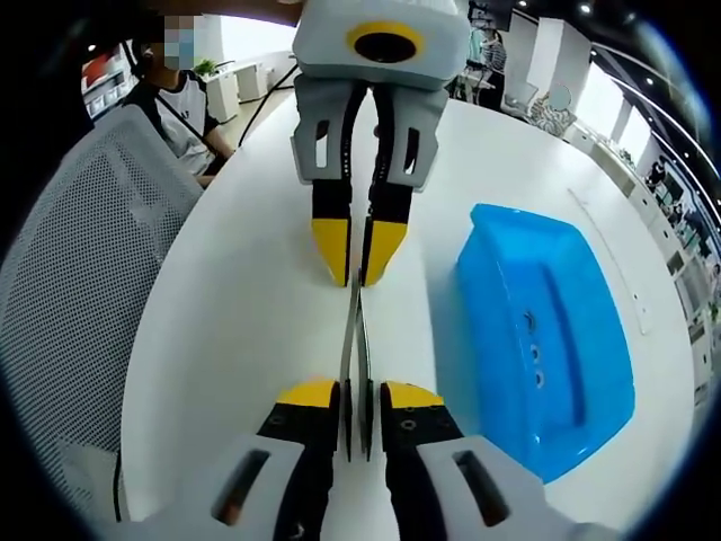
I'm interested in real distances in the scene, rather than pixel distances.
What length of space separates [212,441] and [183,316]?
0.092 m

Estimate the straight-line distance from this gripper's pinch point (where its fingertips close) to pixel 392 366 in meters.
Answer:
0.017

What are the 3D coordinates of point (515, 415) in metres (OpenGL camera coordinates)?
(0.072, -0.066, -0.081)

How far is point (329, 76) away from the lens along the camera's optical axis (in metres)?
0.087

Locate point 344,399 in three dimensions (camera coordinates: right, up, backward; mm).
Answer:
(-10, -68, -119)

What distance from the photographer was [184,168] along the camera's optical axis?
7.81 inches

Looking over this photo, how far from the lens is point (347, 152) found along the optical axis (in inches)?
4.62

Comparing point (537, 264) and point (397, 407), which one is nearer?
point (397, 407)

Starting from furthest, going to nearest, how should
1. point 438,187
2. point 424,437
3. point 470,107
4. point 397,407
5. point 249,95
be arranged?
point 249,95, point 470,107, point 438,187, point 397,407, point 424,437

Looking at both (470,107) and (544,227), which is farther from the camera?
(470,107)

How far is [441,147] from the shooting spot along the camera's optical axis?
29.9cm

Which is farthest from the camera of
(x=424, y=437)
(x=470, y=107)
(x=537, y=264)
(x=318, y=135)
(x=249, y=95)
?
(x=249, y=95)

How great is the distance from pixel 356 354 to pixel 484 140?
1.418ft

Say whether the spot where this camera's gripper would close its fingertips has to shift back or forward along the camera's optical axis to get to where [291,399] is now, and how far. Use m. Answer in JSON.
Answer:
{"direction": "back", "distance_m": 0.043}

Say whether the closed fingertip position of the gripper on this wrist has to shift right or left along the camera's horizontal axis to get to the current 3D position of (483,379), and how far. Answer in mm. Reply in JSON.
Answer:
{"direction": "right", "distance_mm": 69}

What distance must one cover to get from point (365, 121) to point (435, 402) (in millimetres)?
404

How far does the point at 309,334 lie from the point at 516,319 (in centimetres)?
11.7

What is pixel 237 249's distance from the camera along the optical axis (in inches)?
6.89

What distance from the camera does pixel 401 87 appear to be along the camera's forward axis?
0.316 ft

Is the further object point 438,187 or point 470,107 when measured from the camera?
point 470,107

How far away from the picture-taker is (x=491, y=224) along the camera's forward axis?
0.479 ft

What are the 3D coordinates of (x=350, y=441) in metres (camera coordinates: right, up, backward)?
(-0.006, -0.089, -0.106)

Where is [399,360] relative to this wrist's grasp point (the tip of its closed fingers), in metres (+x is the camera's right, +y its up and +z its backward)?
(0.018, 0.011, -0.009)

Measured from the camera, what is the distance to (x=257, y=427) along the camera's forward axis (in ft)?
0.345

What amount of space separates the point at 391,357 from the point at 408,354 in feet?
0.035

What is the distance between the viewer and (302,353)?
134 mm

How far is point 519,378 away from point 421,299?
0.282ft
